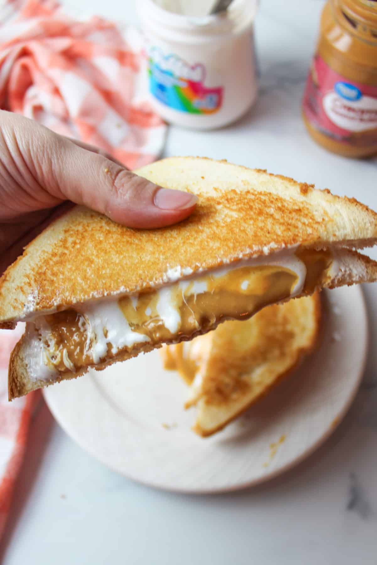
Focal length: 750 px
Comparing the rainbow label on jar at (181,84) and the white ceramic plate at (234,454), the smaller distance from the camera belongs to the white ceramic plate.
